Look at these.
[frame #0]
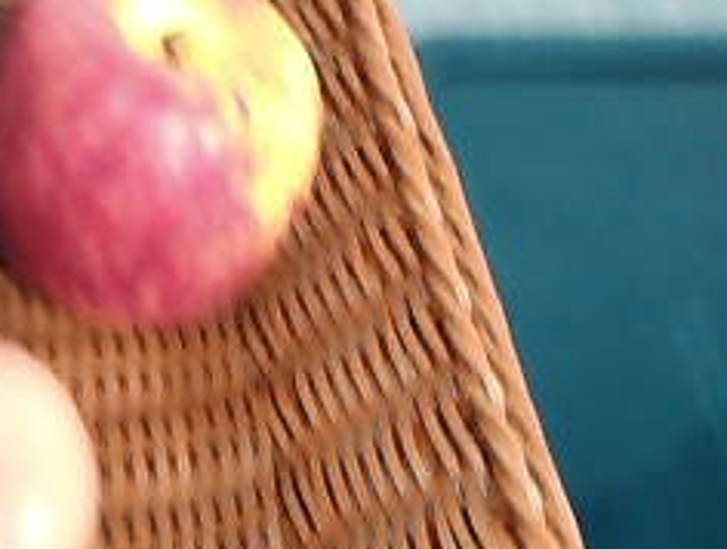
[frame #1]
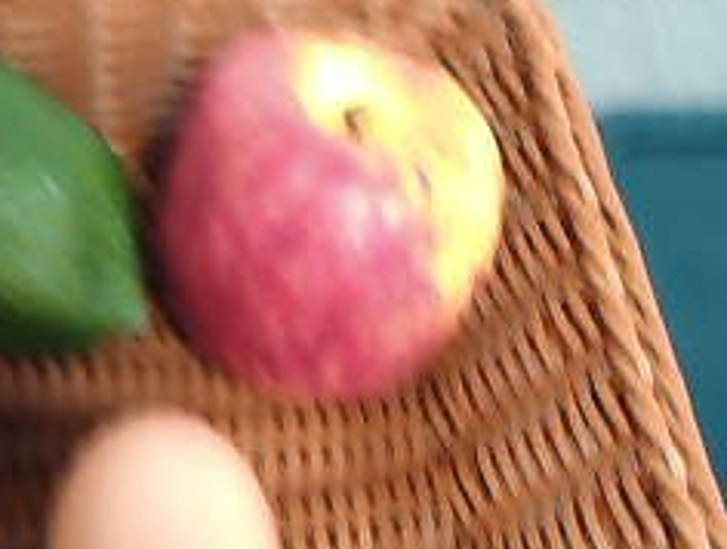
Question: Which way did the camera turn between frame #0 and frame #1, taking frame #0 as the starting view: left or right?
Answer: left

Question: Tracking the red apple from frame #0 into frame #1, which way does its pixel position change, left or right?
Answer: right

